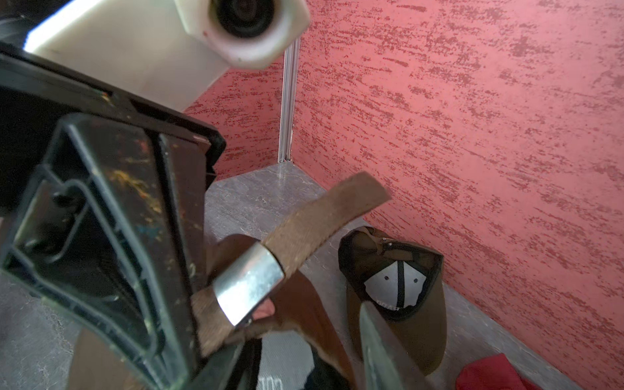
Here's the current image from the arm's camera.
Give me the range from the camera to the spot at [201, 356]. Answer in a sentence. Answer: The camera sees the spot at [201, 356] at a depth of 6.6 cm.
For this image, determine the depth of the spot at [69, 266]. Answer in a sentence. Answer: From the lens, the spot at [69, 266] is about 8.0 cm away.
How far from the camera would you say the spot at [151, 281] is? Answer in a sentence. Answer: The spot at [151, 281] has a depth from the camera of 6.4 cm.
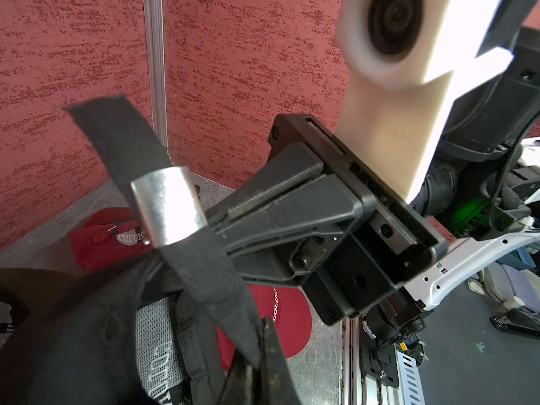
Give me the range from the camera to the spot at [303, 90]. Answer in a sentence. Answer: The camera sees the spot at [303, 90] at a depth of 60.1 cm.
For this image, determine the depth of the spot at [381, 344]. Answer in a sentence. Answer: From the lens, the spot at [381, 344] is about 47.9 cm away.
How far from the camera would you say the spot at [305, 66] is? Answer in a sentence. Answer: The spot at [305, 66] has a depth from the camera of 57.1 cm.
